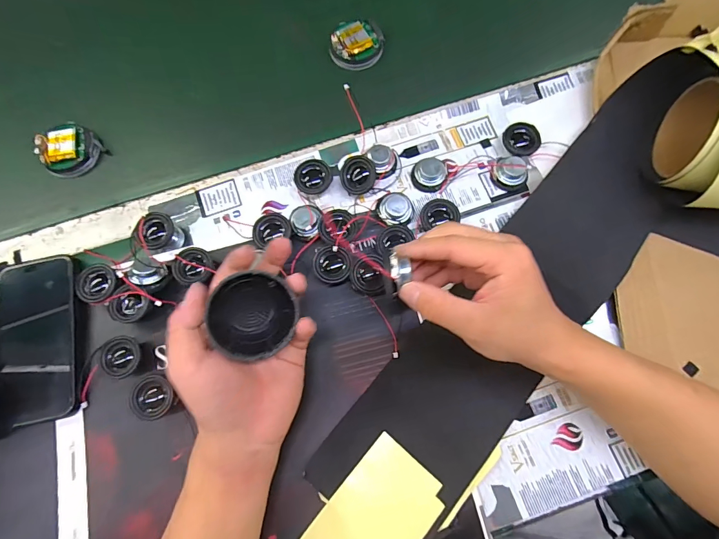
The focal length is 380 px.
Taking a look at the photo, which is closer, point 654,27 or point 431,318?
point 431,318

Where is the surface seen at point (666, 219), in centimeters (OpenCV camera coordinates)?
(28.5, -4.7, 35.4)

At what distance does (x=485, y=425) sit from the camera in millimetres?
322

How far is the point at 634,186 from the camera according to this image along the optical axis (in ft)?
1.17

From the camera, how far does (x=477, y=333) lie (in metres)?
0.25

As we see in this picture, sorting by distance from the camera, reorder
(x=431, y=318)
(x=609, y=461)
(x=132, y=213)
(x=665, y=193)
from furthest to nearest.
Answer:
(x=132, y=213) > (x=665, y=193) > (x=609, y=461) > (x=431, y=318)

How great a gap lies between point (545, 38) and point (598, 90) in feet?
1.20

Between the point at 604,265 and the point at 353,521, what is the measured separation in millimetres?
306

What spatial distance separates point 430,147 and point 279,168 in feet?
0.51

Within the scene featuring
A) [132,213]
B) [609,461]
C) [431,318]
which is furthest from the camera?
[132,213]

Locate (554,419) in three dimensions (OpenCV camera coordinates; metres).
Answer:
(0.166, 0.128, 0.323)

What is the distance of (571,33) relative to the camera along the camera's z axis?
2.044 feet

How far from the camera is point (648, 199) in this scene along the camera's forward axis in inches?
13.97

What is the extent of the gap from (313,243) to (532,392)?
0.767 feet

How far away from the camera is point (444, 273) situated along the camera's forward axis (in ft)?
0.99

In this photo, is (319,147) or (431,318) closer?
(431,318)

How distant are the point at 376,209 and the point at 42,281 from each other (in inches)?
12.52

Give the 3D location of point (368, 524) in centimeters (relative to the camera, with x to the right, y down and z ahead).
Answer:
(0.7, 20.2, 30.0)

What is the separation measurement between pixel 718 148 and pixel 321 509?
0.41m

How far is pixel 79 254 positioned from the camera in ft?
1.22

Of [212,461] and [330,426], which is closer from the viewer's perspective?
[212,461]

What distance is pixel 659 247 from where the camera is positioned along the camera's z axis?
35.1 cm

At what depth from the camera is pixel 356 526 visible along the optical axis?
0.30 meters
